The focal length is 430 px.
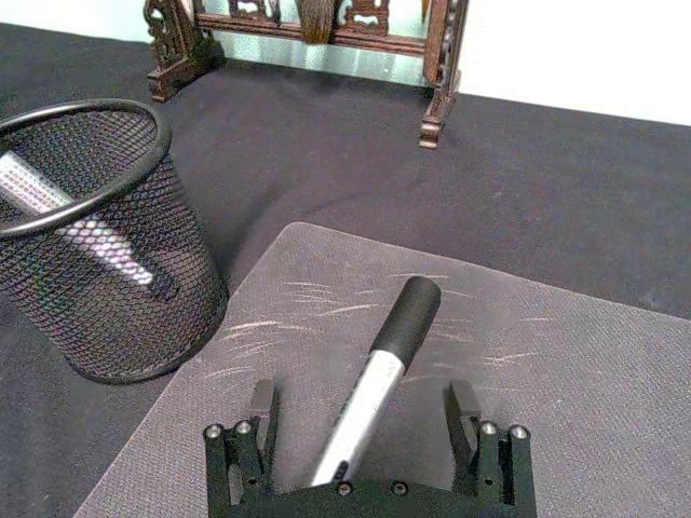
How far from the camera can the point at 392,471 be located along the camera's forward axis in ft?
0.547

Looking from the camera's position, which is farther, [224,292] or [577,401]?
[224,292]

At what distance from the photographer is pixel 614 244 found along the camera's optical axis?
9.70 inches

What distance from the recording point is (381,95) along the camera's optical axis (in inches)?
15.15

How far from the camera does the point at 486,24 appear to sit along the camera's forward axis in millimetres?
340

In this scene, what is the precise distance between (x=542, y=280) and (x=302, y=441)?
0.496 ft

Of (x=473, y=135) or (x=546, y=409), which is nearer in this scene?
(x=546, y=409)

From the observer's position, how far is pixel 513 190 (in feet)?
0.932

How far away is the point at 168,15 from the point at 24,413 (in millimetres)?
335

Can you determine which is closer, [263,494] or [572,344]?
[263,494]

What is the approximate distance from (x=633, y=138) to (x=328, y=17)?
248 mm

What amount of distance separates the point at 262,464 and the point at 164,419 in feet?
0.252

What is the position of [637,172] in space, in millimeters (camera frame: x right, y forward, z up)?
(206, 294, 61)

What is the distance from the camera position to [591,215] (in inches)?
10.42

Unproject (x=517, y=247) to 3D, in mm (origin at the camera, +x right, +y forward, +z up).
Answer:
(102, 247, 7)

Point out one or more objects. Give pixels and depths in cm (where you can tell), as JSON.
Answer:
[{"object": "grey mat", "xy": [563, 367], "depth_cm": 19.4}, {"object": "water-based marker", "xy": [379, 360]}, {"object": "pen holder", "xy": [75, 136], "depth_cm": 18.9}]

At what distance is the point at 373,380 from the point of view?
0.576ft

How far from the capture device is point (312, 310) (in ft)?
0.722
